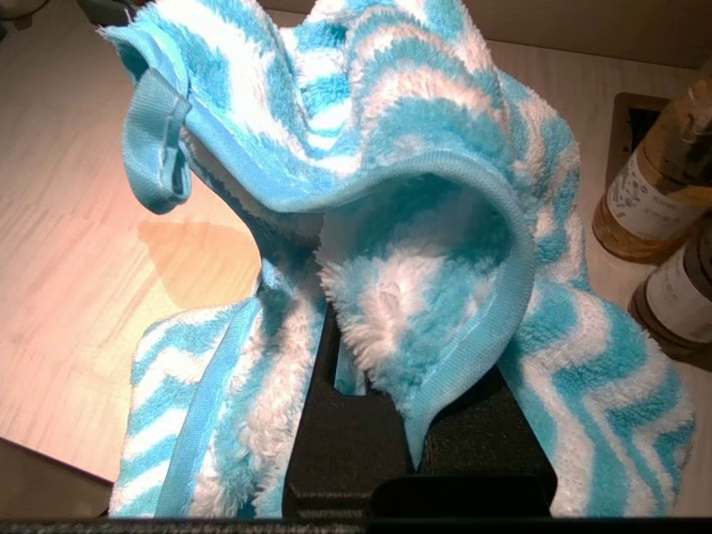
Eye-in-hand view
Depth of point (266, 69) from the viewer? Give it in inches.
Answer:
4.3 inches
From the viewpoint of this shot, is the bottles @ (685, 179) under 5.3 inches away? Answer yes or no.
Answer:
no
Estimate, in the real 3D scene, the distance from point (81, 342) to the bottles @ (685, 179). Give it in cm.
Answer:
47.0 centimeters
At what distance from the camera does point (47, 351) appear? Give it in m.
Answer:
0.395 meters
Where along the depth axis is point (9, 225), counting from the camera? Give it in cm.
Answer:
45.0 centimeters
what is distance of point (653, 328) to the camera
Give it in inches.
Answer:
13.7 inches
